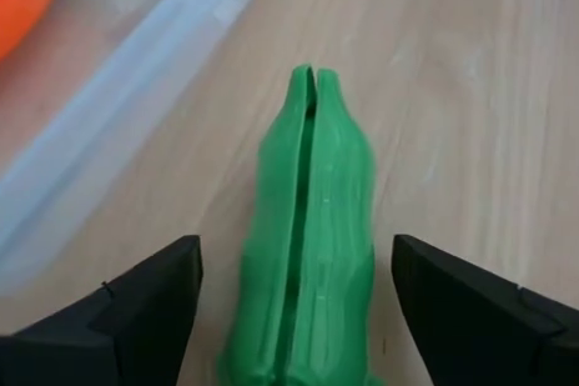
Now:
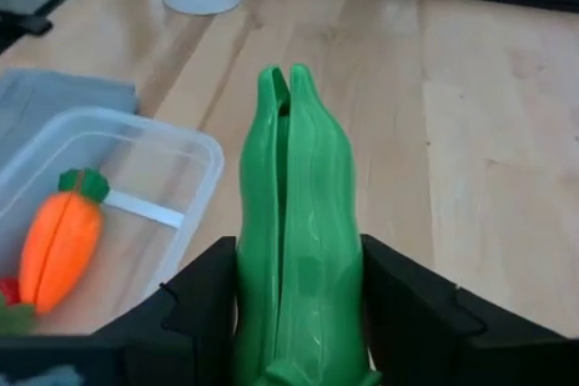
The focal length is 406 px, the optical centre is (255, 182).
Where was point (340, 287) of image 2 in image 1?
on the gripper
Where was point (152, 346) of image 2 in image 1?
on the gripper
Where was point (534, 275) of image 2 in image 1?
out of view
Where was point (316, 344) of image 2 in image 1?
moved
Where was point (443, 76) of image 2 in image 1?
out of view
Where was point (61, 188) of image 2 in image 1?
out of view
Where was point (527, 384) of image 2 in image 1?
on the gripper
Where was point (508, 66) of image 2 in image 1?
out of view
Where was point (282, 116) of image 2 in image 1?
on the gripper
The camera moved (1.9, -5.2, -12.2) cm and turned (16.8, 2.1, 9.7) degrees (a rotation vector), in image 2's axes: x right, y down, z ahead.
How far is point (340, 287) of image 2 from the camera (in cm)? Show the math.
In image 1: it moves with the camera, so can't triangulate
Estimated depth: about 8.2 cm
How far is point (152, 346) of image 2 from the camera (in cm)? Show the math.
In image 1: it moves with the camera, so can't triangulate
Estimated depth: about 4.3 cm
